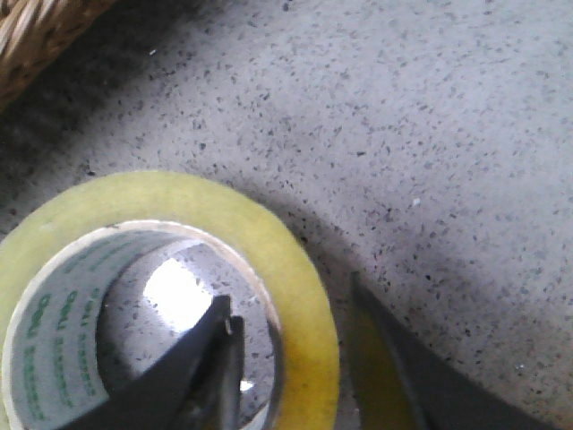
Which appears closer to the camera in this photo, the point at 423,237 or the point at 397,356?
the point at 397,356

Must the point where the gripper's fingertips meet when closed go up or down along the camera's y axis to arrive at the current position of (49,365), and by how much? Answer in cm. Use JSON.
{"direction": "down", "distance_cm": 2.1}

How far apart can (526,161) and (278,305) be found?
12.0 centimetres

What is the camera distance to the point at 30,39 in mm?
128

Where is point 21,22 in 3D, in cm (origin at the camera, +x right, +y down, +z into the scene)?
(-7.0, -4.9, 11.9)

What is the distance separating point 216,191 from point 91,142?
7.9 centimetres

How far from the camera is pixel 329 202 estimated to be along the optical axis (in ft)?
0.582

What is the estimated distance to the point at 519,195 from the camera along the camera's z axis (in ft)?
0.576

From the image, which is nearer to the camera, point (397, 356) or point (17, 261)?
point (397, 356)

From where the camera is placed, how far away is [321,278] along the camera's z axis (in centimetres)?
17.4

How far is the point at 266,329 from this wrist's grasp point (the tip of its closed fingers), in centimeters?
5.9

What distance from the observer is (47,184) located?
0.182 meters

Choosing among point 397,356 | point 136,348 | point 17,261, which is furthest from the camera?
point 136,348

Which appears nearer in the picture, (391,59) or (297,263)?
(297,263)

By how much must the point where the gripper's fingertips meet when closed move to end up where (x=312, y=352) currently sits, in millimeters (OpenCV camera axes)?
(5, 10, 8)

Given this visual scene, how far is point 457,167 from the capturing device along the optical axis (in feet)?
0.583

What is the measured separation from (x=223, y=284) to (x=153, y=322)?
0.031 m

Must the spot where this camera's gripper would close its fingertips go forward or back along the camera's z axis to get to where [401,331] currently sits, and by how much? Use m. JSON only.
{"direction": "back", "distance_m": 0.027}

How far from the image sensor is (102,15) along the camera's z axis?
0.622 feet

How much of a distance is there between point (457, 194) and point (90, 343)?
0.154 metres

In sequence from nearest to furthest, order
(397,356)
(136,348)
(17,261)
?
(397,356)
(17,261)
(136,348)

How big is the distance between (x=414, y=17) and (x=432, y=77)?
27 mm

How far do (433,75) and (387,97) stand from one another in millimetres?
21

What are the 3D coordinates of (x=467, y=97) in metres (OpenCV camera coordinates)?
(0.075, -0.044, 0.181)

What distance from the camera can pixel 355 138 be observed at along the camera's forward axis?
0.592 ft

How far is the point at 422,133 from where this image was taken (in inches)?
7.09

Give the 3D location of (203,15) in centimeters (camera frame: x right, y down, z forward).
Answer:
(-3.4, -8.0, 18.9)
